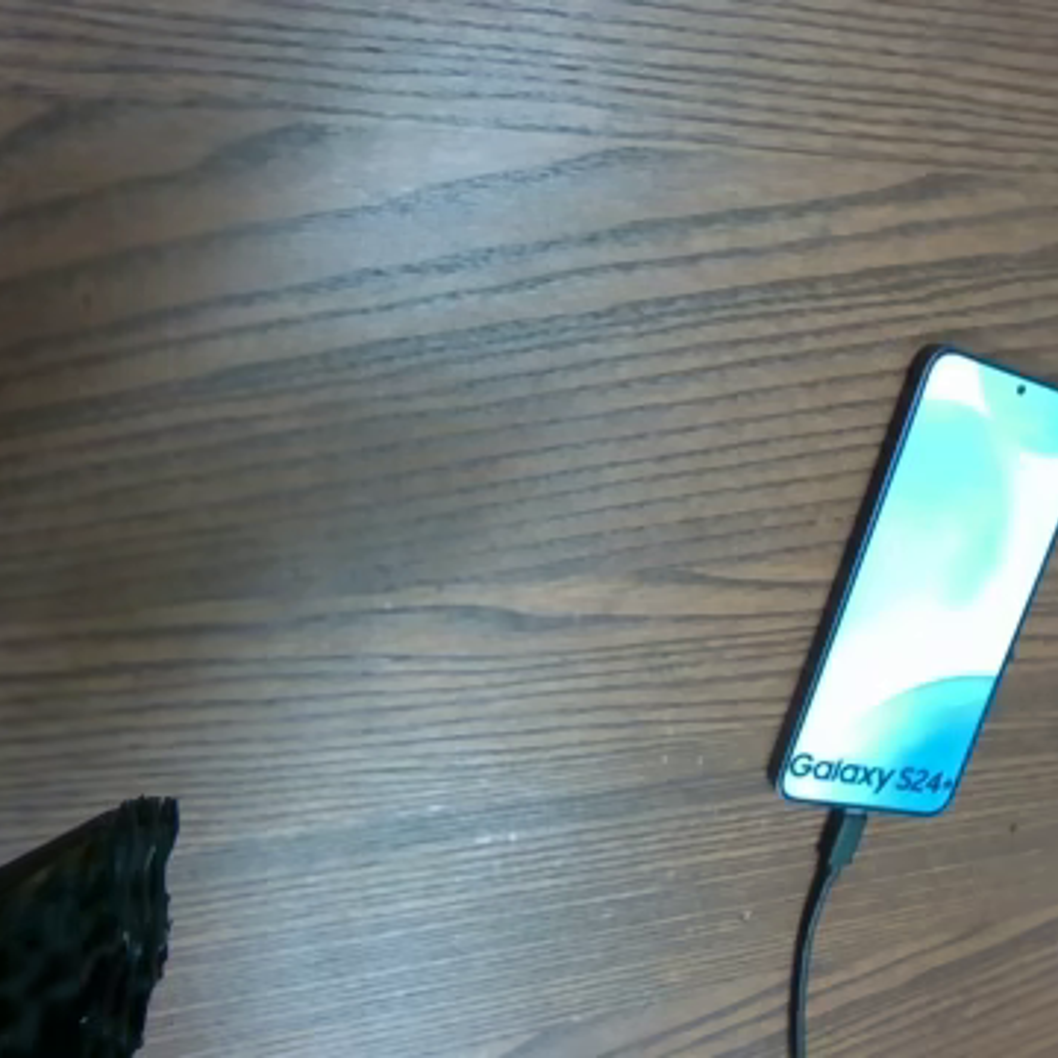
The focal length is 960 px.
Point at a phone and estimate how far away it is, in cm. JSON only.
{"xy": [991, 430], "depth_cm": 30.8}
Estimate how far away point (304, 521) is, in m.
0.250
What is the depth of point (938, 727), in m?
0.335
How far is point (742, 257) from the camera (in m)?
0.271
